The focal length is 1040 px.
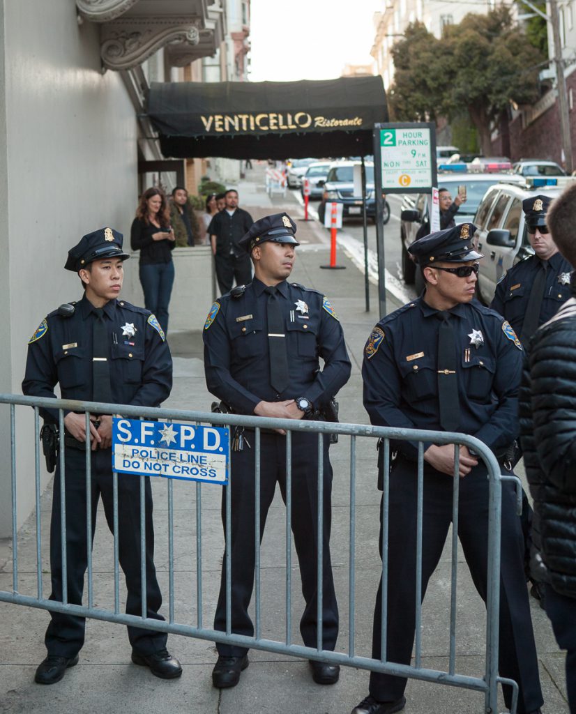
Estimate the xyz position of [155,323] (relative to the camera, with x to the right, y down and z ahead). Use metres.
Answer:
(-0.64, -0.16, 5.05)

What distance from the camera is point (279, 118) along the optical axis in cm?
1484

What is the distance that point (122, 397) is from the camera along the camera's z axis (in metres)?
4.89

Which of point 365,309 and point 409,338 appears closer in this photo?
point 409,338

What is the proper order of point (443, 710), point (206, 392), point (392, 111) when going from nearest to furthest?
point (443, 710)
point (206, 392)
point (392, 111)

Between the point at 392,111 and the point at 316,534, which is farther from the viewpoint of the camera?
the point at 392,111

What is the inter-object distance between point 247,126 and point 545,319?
8985 millimetres

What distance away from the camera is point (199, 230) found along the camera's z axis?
1981 cm

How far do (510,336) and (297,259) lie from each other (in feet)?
58.7

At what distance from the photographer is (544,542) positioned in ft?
10.0

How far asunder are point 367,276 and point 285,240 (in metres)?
10.6

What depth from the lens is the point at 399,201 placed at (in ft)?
125

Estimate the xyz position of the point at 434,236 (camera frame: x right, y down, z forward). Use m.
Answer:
(0.64, -0.53, 4.55)

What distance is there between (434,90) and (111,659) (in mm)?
62246

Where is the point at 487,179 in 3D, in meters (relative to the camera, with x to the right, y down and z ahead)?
(3.49, -3.10, 18.16)

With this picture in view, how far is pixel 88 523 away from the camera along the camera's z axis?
15.0 feet

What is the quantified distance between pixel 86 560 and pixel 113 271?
1.37m

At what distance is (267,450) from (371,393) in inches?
25.0

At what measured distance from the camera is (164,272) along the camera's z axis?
12875 mm

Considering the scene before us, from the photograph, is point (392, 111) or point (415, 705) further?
point (392, 111)

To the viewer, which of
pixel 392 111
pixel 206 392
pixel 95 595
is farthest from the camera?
pixel 392 111

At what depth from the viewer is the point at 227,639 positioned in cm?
435

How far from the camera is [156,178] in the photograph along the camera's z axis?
2080 centimetres
